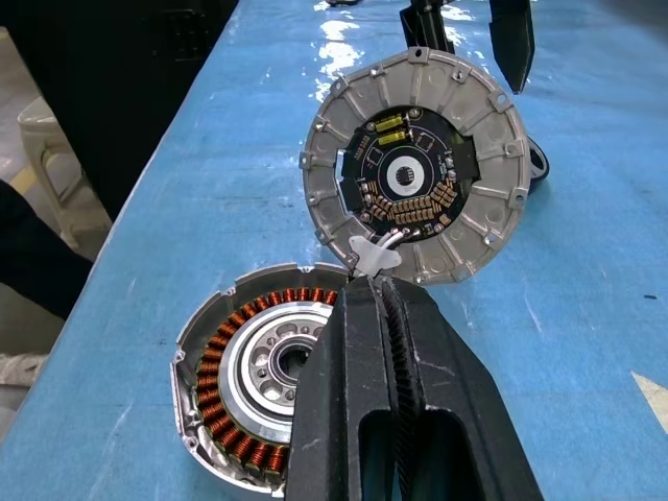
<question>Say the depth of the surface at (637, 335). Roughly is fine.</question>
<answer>Roughly 20 cm.</answer>
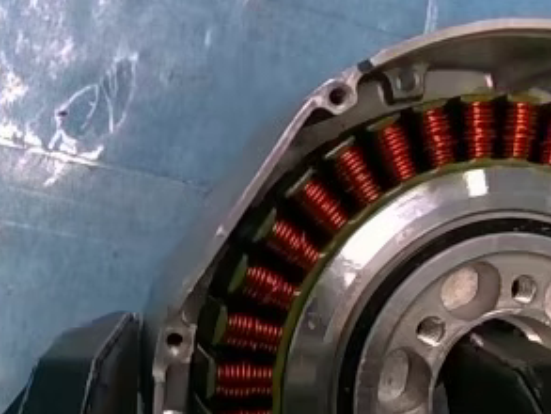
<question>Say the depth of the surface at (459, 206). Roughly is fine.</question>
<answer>Roughly 10 cm.</answer>
